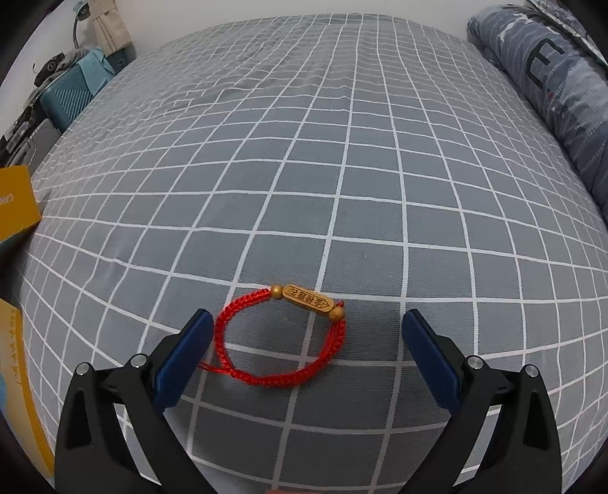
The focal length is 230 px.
### When you look at this photo, can you tell me which of the two, the bed at (342, 152) or the surface at (317, 110), is positioned farther away from the camera that took it?
[A] the bed at (342, 152) [B] the surface at (317, 110)
B

### When you look at this photo, can you tell me which of the two, the surface at (464, 365) or the surface at (439, 325), is positioned farther away from the camera that took it?
[A] the surface at (439, 325) [B] the surface at (464, 365)
A

### When you look at this photo, can you tell me which of the two, the surface at (197, 412) or the surface at (423, 110), is positioned farther away from the camera that took it?
[A] the surface at (197, 412) [B] the surface at (423, 110)
B

### When you look at this photo, can you tell me which of the two, the surface at (403, 303) or the surface at (434, 393), is positioned farther away from the camera that took it?
[A] the surface at (403, 303) [B] the surface at (434, 393)
A

### Roughly how far is the bed at (342, 152) from the surface at (434, 393) in the actual scene?
[A] 11.2 centimeters [B] 6.6 centimeters [C] 19.0 centimeters
C

